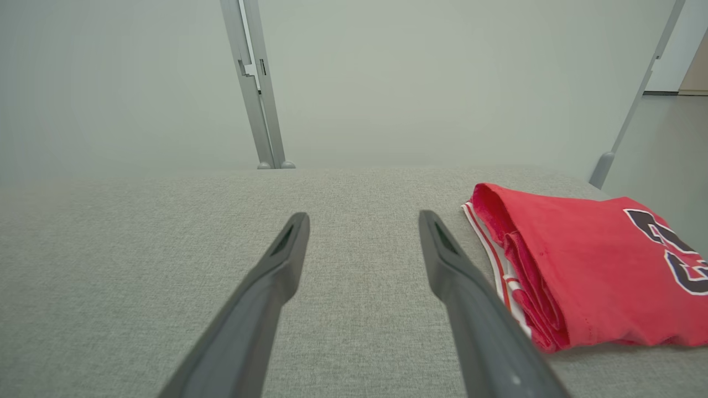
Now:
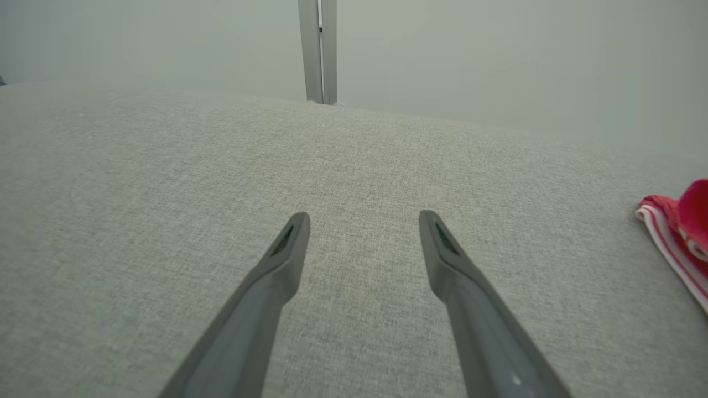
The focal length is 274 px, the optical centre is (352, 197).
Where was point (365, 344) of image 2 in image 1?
[307, 296]
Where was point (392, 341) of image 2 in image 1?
[320, 292]
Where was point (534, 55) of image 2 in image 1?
[426, 106]
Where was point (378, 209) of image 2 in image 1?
[312, 232]
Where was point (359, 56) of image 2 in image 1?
[298, 124]
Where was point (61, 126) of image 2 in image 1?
[78, 217]
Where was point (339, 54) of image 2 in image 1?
[281, 124]
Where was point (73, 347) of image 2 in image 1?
[150, 331]
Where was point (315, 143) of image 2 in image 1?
[270, 200]
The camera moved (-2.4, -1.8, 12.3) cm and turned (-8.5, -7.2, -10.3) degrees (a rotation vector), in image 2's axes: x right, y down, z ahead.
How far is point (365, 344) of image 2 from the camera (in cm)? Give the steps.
In image 1: (307, 296)
Lens distortion: small
Corrected for the turn = (307, 296) rotated by (8.5, 7.2, 10.3) degrees = (330, 245)
Shift in y = 245 - 344 = -99 px
Pixels from centre = 245 - 197 = 48 px
Depth = (focal length × move down - pixels from centre × move ahead) / shift = (274 × (-1.8) - 48 × 12.3) / (-99) = (-493.2 - 590.4) / (-99) = -1083.6 / (-99) = 10.9 cm
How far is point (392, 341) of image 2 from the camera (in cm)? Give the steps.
In image 1: (320, 292)
Lens distortion: small
Corrected for the turn = (320, 292) rotated by (8.5, 7.2, 10.3) degrees = (343, 244)
Shift in y = 244 - 341 = -97 px
Pixels from centre = 244 - 197 = 47 px
Depth = (focal length × move down - pixels from centre × move ahead) / shift = (274 × (-1.8) - 47 × 12.3) / (-97) = (-493.2 - 578.1) / (-97) = -1071.3 / (-97) = 11.0 cm
